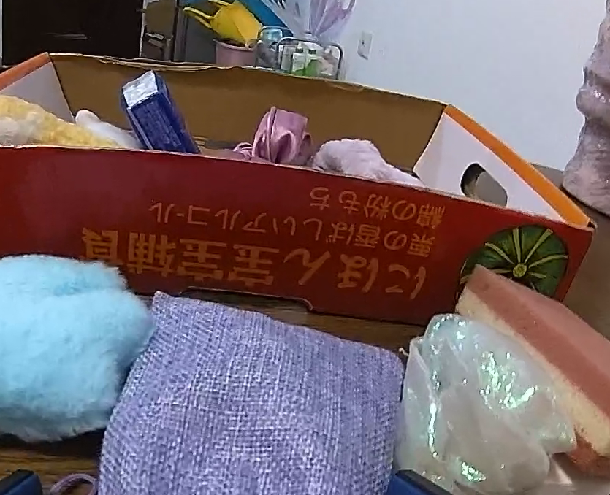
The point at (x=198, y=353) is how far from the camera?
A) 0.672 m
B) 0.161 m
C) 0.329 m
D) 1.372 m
B)
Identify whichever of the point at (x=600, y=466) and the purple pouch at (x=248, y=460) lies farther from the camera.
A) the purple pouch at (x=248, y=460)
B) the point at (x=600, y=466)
B)
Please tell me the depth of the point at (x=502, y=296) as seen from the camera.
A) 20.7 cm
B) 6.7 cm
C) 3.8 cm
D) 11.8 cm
A)
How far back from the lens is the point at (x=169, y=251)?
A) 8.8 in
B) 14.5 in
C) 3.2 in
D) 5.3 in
A)
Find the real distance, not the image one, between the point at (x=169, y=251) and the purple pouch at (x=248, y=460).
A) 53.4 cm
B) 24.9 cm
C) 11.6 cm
C)
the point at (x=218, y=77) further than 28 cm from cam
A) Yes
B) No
A)
